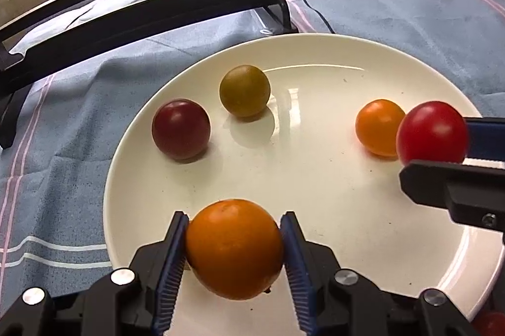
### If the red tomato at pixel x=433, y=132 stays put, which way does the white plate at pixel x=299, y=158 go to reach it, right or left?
Right.

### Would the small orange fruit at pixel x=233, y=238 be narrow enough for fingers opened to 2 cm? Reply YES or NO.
NO.

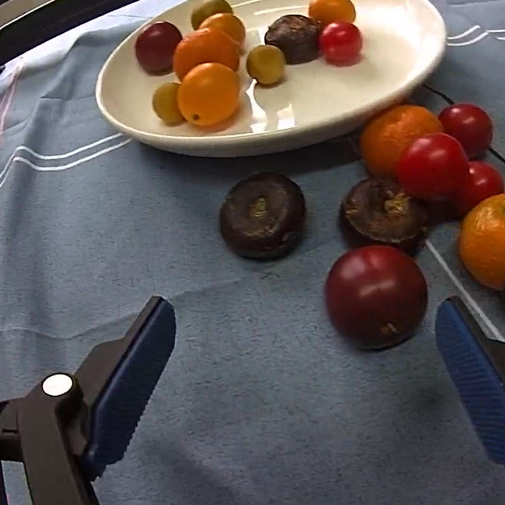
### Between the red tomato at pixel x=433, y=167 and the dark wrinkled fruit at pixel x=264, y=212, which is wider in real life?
The dark wrinkled fruit.

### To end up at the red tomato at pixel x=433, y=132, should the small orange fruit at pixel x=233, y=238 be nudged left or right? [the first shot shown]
Right.

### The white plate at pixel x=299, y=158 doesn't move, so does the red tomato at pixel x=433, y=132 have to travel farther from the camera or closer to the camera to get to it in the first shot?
Farther.

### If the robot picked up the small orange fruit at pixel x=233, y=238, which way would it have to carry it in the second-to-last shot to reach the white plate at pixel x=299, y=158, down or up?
Up.

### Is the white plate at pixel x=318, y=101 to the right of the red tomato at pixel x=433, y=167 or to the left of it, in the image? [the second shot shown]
Left.

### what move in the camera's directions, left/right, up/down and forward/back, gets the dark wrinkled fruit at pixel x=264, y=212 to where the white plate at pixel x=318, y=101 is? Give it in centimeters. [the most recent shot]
2.7 cm to the right; 6.7 cm up; 6.9 cm forward.

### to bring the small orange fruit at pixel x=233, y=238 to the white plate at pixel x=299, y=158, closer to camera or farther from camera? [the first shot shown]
Farther.

